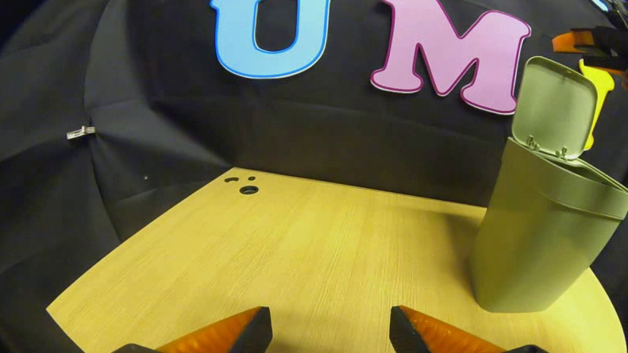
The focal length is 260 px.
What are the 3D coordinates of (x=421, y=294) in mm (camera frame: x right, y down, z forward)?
(181, 225, 360)

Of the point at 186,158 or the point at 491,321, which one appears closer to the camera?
the point at 491,321

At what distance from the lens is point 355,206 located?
2.108 feet

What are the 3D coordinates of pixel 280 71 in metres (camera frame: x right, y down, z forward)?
(-0.084, -0.291, 0.571)

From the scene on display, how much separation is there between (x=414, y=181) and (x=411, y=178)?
0.42 inches

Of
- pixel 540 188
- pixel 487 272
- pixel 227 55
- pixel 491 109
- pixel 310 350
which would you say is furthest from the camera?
pixel 227 55

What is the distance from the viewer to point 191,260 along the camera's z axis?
41.6 centimetres

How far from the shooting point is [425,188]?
0.65 meters

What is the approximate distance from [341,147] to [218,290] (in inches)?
18.97

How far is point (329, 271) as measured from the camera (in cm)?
41.8

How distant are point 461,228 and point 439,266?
0.19 metres

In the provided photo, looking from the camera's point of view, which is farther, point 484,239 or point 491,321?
point 484,239

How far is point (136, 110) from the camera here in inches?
25.46

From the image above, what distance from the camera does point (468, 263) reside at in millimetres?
427

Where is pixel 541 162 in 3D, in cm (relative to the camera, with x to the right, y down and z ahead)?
(28.4, -3.1, 22.6)

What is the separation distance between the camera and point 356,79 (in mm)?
552

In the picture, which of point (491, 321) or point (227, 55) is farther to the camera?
point (227, 55)

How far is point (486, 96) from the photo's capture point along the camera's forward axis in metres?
0.47

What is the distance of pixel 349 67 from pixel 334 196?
1.264ft

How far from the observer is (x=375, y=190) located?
0.73m

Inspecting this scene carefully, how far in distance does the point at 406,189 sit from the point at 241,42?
0.62m

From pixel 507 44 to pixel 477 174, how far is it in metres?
0.40

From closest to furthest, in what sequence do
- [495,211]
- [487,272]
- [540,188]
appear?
1. [540,188]
2. [487,272]
3. [495,211]
